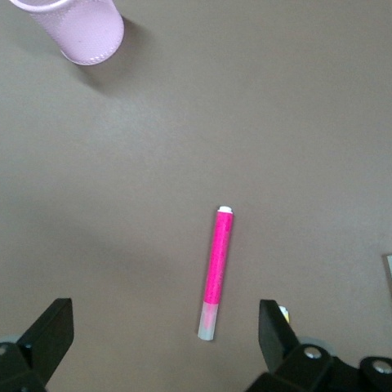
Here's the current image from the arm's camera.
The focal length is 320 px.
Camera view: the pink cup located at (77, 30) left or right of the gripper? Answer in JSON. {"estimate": "left"}
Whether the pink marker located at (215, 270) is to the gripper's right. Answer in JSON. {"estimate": true}
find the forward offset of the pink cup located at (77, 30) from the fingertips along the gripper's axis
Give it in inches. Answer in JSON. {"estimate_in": 6.3}
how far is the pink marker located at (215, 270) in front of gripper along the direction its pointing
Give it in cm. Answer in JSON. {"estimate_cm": 14.9}
